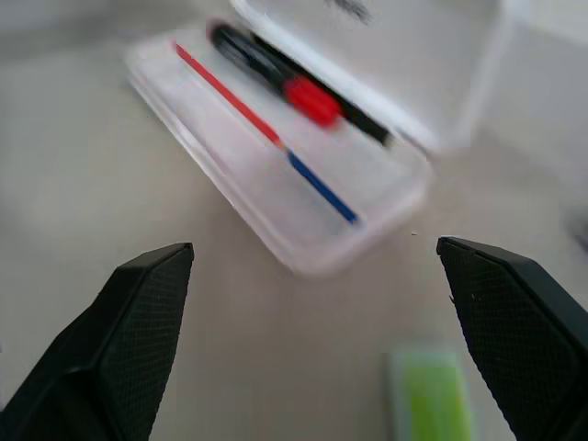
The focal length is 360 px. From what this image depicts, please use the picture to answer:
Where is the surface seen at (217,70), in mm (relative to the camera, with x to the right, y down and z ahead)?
(-51, -106, 255)

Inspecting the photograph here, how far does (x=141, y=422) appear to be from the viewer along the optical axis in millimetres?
67

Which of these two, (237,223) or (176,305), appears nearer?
(176,305)

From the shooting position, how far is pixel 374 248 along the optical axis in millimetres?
163

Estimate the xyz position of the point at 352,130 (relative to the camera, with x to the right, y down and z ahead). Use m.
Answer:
(0.037, -0.052, 0.208)

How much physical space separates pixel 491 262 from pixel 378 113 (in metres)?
0.15

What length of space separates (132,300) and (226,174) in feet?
0.45

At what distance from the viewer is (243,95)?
0.779ft

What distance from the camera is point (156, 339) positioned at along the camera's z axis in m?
0.07

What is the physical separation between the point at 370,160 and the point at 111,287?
0.509ft

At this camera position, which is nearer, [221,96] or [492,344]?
[492,344]

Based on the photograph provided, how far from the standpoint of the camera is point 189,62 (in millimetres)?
252

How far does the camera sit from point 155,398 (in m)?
0.07

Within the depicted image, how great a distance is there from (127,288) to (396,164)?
15.7 cm

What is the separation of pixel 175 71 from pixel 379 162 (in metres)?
0.16

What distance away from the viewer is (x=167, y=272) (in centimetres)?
8.3

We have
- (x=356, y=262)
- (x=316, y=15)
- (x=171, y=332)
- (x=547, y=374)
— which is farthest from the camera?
(x=316, y=15)

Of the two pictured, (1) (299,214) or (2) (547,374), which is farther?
(1) (299,214)

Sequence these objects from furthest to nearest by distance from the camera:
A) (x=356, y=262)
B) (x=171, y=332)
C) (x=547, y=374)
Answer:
(x=356, y=262) → (x=171, y=332) → (x=547, y=374)

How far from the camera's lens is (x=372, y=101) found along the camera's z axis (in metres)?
0.21

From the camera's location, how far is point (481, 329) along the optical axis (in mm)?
80

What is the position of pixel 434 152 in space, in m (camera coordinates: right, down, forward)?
(0.078, -0.036, 0.193)
